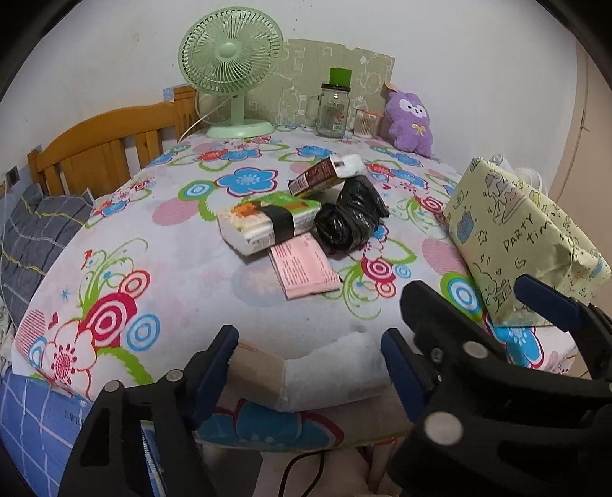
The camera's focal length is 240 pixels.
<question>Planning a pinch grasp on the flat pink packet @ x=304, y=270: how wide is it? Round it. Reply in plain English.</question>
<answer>Somewhere near 4 centimeters.</answer>
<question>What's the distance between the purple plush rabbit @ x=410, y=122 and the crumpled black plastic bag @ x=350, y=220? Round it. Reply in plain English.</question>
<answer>Estimated: 53 centimeters.</answer>
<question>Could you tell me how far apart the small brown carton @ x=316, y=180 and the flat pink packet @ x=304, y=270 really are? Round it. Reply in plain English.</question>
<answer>I get 10 centimeters.</answer>
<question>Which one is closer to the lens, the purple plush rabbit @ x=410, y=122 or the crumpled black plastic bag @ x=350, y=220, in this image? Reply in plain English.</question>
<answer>The crumpled black plastic bag is nearer.</answer>
